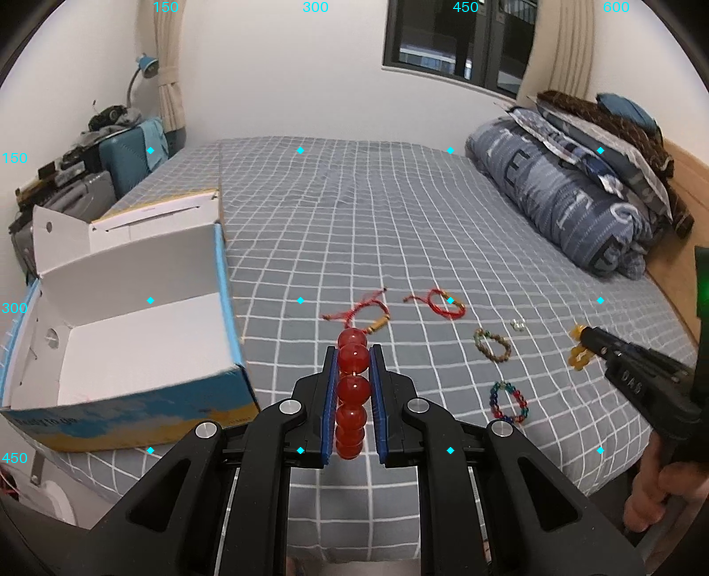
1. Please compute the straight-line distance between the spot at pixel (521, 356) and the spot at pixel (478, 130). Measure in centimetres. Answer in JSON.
{"estimate_cm": 114.5}
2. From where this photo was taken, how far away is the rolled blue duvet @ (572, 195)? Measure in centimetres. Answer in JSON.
{"estimate_cm": 56.8}
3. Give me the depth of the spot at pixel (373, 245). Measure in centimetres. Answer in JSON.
{"estimate_cm": 55.6}
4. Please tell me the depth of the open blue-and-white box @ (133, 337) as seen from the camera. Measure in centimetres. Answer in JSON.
{"estimate_cm": 30.0}
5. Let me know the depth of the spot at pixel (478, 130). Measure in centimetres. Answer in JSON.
{"estimate_cm": 103.0}
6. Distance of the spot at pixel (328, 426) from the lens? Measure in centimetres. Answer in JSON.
{"estimate_cm": 7.2}
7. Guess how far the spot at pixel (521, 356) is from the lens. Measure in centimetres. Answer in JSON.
{"estimate_cm": 35.0}
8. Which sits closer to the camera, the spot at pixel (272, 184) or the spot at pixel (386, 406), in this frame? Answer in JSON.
{"estimate": "spot at pixel (386, 406)"}
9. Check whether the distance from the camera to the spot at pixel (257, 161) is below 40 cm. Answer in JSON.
{"estimate": false}
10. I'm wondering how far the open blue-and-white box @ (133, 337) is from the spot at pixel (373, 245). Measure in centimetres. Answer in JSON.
{"estimate_cm": 47.4}
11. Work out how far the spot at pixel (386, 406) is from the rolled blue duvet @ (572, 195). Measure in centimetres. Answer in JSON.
{"estimate_cm": 86.0}
